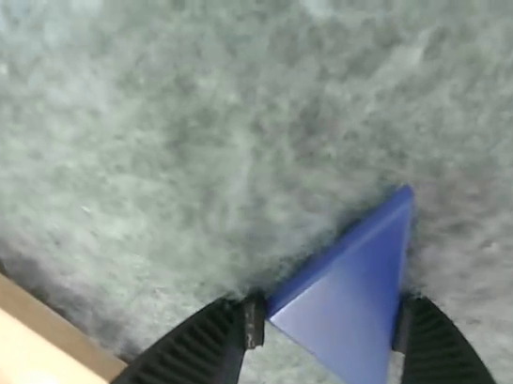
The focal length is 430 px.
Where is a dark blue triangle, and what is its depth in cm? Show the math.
Pixel: (336, 307)
Edge pixels: (291, 279), (399, 296)
Span in the image = sqrt((399 - 291)**2 + (296 - 279)**2) = 109 px
True span ~ 2.8 cm
Depth = focal length * true span / span in the image = 430 * 2.8 / 109 = 11.0 cm
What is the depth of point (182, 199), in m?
0.102
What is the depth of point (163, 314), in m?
0.121
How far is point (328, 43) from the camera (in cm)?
8.3
